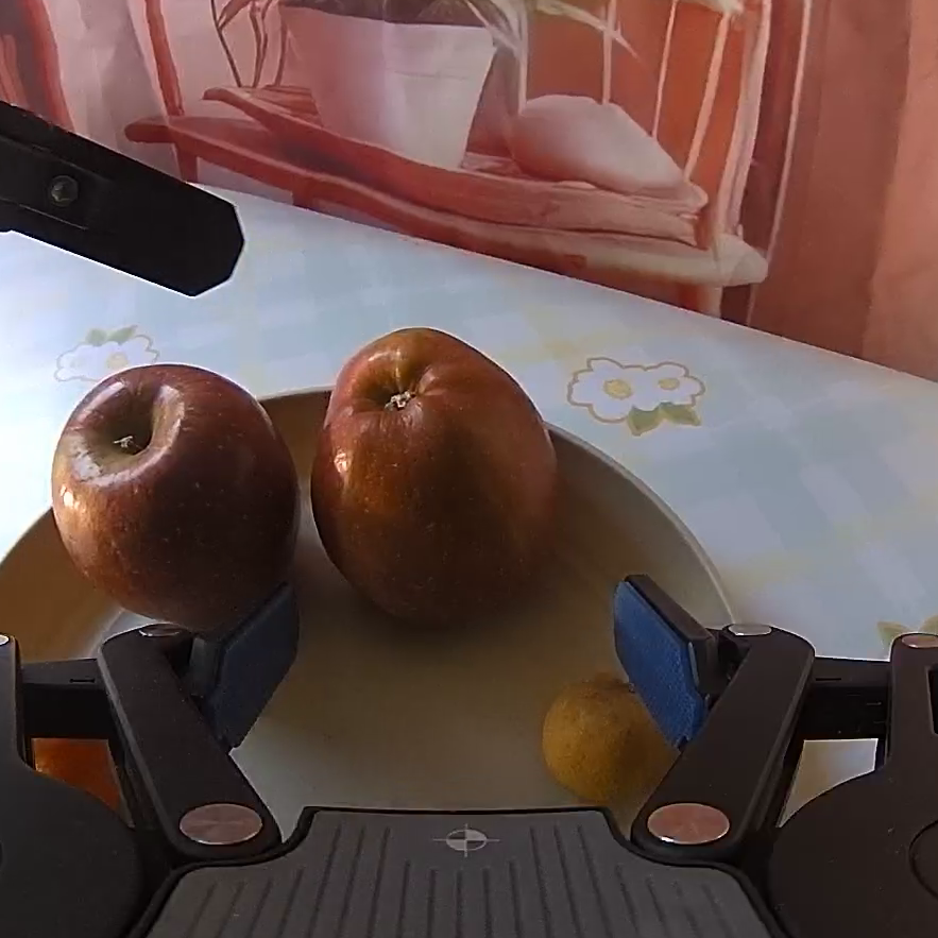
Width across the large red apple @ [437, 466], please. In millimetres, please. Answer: 55mm
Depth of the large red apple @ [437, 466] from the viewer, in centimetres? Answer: 16.9cm
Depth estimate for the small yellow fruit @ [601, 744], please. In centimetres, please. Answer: 15.1cm
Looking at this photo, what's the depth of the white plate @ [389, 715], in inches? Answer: 7.1in
